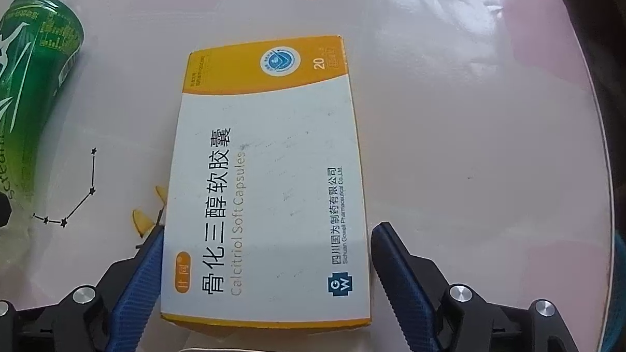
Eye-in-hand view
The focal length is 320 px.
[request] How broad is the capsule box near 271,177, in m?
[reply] 0.066m
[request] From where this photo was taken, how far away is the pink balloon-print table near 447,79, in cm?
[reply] 14.5cm
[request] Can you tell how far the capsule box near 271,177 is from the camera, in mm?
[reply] 105mm
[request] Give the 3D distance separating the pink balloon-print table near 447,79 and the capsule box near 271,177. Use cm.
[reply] 11.0cm
